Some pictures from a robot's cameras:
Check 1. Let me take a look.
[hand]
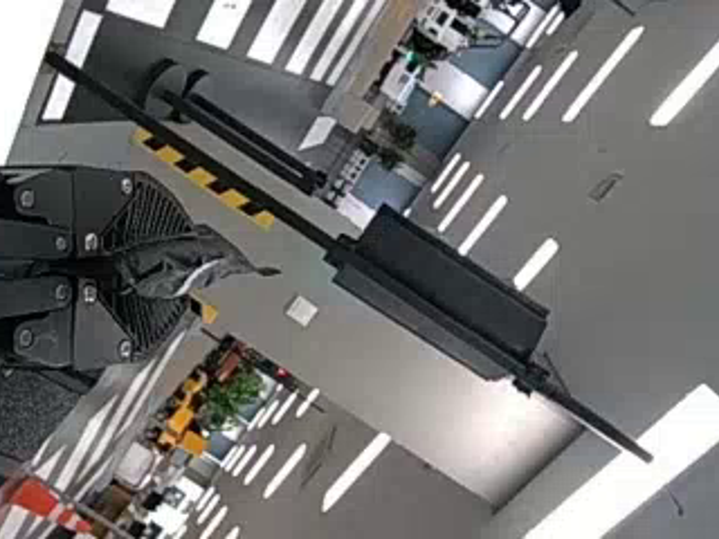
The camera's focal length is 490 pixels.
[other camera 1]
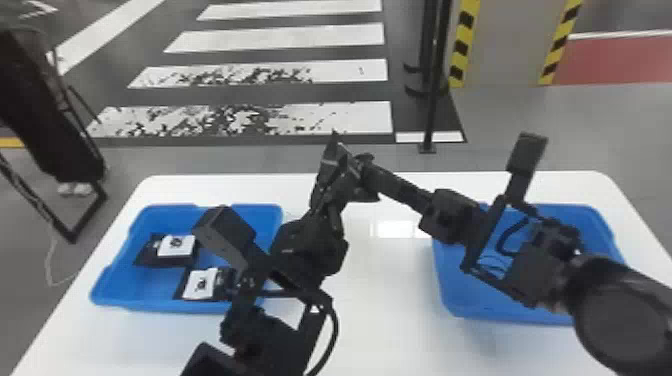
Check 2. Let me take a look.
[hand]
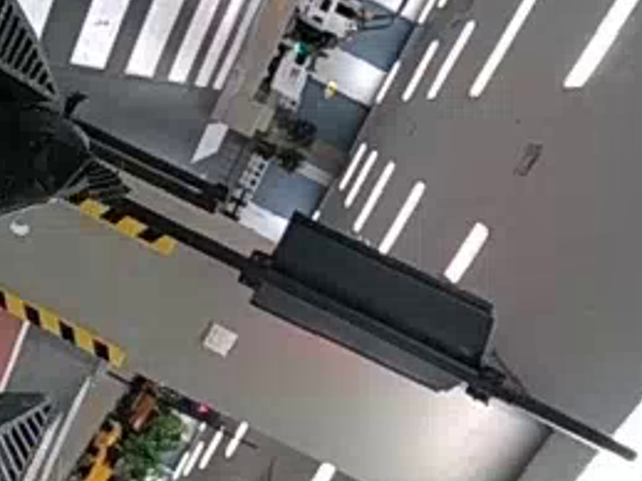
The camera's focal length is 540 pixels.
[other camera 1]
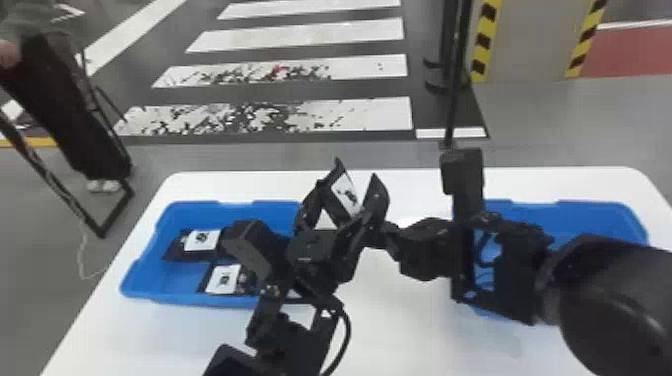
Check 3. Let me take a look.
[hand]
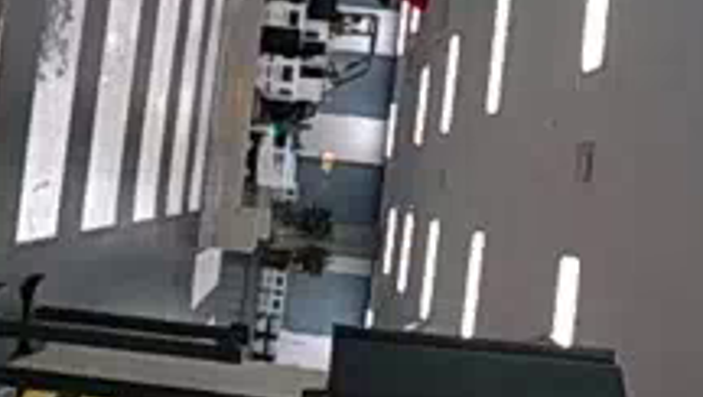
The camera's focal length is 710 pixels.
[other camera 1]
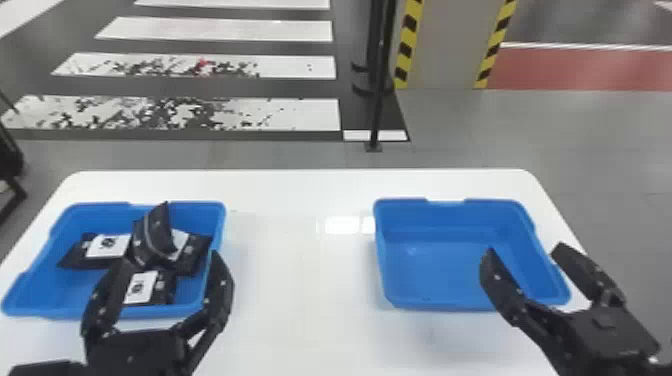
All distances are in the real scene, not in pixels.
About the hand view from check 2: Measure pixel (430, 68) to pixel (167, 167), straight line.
About 24.8ft, straight-line.

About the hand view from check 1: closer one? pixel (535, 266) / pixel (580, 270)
pixel (580, 270)

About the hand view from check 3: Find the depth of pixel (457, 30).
Approximately 29.2ft.

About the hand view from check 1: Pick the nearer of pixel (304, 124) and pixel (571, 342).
pixel (571, 342)

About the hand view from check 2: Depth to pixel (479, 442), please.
The depth is 8.3ft.

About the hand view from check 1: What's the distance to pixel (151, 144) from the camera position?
Depth: 7.3ft.

